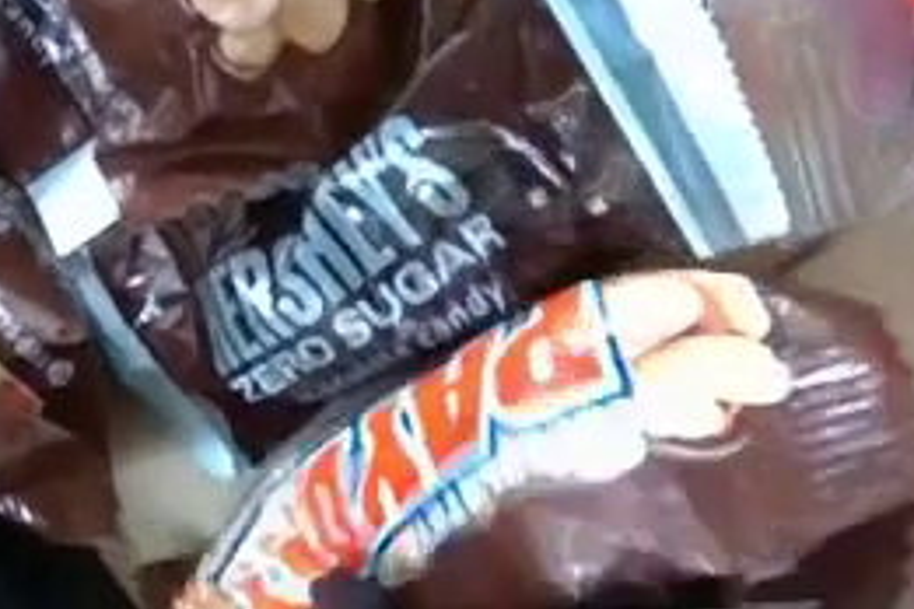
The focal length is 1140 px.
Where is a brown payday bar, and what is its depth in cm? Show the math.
Position in the image: (677, 425)
Edge pixels: (501, 327), (571, 599)
Span in pixels = √((571 - 501)² + (599 - 327)²) = 281 px
Actual span ≈ 2.2 cm
Depth = focal length × actual span / span in pixels = 1140 × 2.2 / 281 = 8.9 cm
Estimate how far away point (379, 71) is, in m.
0.096
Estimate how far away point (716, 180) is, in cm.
8.5
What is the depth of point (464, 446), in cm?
9.1
